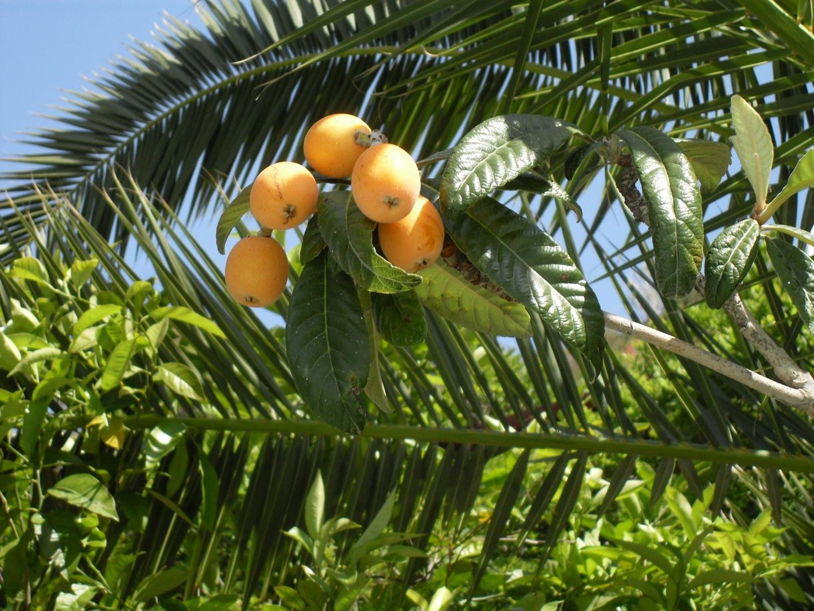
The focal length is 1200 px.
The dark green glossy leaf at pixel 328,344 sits 69.6 cm from the camera.
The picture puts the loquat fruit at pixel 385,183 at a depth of 64.5 cm.
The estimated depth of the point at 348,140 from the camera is 70.3 cm.
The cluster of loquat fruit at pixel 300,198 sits 68.5 cm from the camera.
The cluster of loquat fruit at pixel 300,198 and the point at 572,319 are 16.8 cm apart.
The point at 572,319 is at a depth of 67.3 cm.
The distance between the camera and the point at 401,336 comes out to 73.9 cm.
